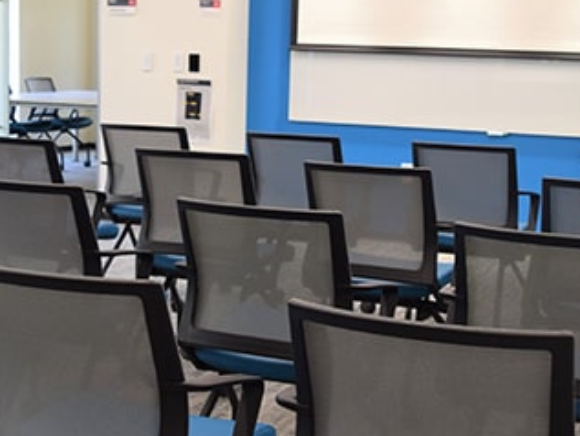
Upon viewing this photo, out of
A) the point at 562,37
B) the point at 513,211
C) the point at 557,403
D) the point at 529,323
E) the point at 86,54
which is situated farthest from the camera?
the point at 86,54

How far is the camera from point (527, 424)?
2123 mm

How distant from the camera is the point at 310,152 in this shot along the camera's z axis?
561cm

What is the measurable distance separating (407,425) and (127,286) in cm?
58

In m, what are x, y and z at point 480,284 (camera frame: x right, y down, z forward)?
(0.50, 0.18, 3.23)

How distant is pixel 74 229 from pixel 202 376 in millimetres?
1310

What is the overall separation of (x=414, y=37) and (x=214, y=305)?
5.17 meters

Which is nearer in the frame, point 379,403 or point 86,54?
point 379,403

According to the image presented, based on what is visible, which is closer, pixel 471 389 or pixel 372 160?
pixel 471 389

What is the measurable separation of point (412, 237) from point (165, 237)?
3.30ft

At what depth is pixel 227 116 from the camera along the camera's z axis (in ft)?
29.2

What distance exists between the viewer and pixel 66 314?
2388 mm

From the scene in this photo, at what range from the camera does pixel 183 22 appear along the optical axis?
29.1ft

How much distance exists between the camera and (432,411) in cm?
215

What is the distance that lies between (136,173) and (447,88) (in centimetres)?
305

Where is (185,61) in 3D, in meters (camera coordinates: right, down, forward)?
(-0.76, -1.14, 8.93)

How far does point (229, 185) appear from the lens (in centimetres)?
481

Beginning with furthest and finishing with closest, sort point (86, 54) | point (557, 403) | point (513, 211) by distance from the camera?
point (86, 54), point (513, 211), point (557, 403)

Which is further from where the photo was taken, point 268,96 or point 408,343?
point 268,96

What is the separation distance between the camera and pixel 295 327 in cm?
222

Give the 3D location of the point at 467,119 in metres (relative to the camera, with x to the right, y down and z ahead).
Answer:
(1.20, -0.66, 8.36)

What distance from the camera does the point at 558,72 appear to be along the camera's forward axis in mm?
8083

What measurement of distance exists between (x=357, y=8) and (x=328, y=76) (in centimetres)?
52
